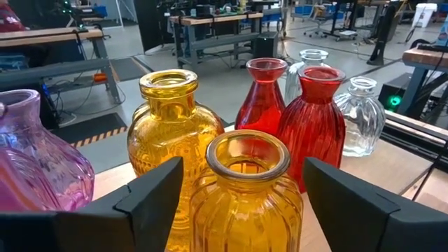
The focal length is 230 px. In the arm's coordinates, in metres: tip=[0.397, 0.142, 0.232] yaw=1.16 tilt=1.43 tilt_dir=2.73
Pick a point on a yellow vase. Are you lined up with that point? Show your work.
Yellow vase: at (246, 192)
Where the gripper would land if it went straight down: (246, 167)
Gap right in the picture ≈ -0.002 m
Gap up in the picture ≈ -0.020 m
Picture right, in the arm's axes = (cos(yaw), sin(yaw)) = (cos(1.16), sin(1.16)) = (0.399, 0.917)
Picture up, in the arm's axes = (-sin(yaw), cos(yaw)) = (-0.917, 0.399)
Move = gap right × picture right + gap up × picture up = -0.002 × (0.399, 0.917) + (-0.020) × (-0.917, 0.399) = (0.018, -0.010) m
New position = tip + move = (0.397, 0.142) + (0.018, -0.010) = (0.415, 0.132) m
Distance to move = √(0.018² + (-0.010)²) = 0.021 m
Lined up (within 0.02 m)? 0.021 ≥ 0.02, so no
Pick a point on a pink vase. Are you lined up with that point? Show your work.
Pink vase: at (38, 164)
Where the gripper would land if it went straight down: (246, 167)
Gap right in the picture ≈ -0.142 m
Gap up in the picture ≈ 0.038 m
Picture right, in the arm's axes = (cos(yaw), sin(yaw)) = (cos(1.16), sin(1.16)) = (0.399, 0.917)
Picture up, in the arm's axes = (-sin(yaw), cos(yaw)) = (-0.917, 0.399)
Move = gap right × picture right + gap up × picture up = -0.142 × (0.399, 0.917) + 0.038 × (-0.917, 0.399) = (-0.092, -0.115) m
New position = tip + move = (0.397, 0.142) + (-0.092, -0.115) = (0.305, 0.027) m
Distance to move = √((-0.092)² + (-0.115)²) = 0.147 m
Lined up (within 0.02 m)? 0.147 ≥ 0.02, so no
